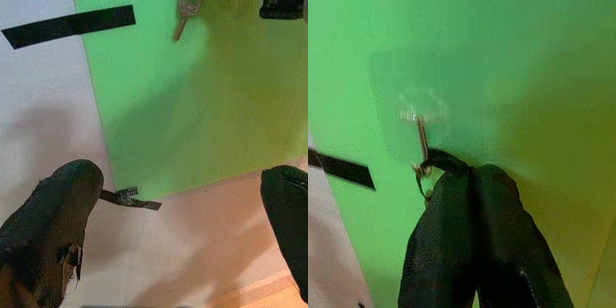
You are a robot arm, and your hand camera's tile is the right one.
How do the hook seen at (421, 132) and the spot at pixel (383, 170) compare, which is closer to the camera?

hook seen at (421, 132)

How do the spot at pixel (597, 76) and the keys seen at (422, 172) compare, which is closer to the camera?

spot at pixel (597, 76)

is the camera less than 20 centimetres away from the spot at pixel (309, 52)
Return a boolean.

True

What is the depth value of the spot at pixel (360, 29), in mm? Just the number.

98

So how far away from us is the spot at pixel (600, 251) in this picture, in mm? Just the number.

95

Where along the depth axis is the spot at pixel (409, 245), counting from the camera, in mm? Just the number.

66

